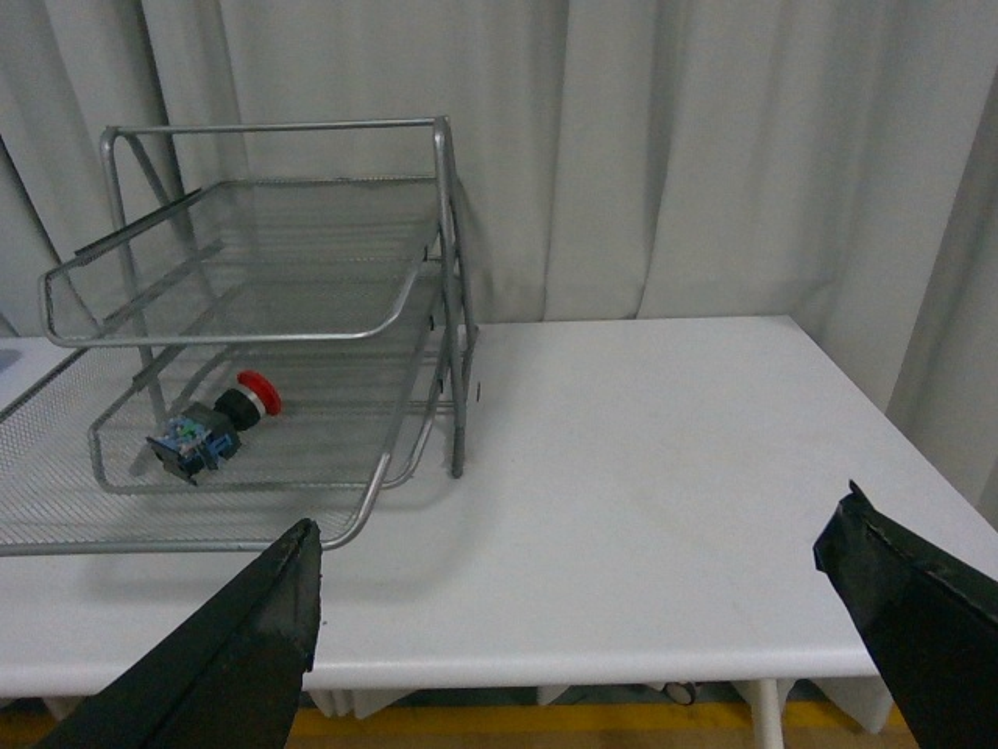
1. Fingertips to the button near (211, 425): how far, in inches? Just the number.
14.2
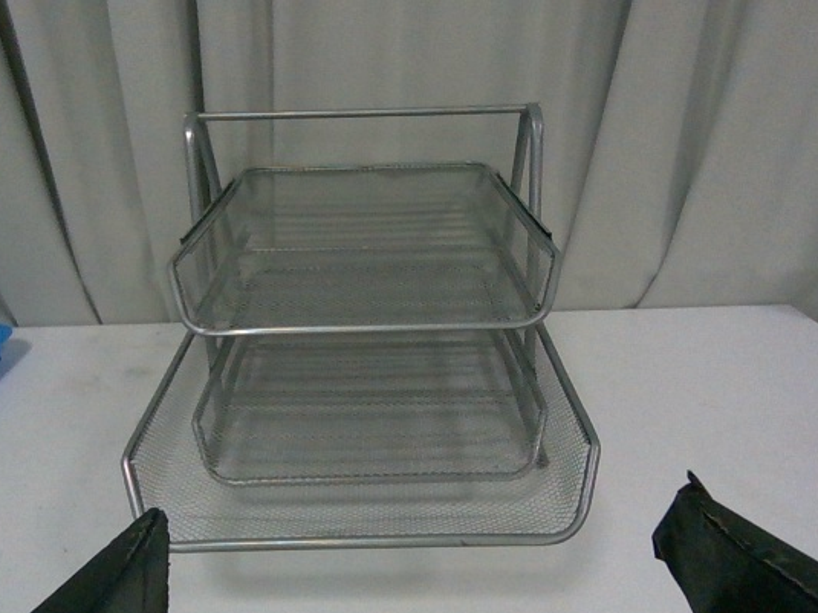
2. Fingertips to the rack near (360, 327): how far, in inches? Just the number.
11.4
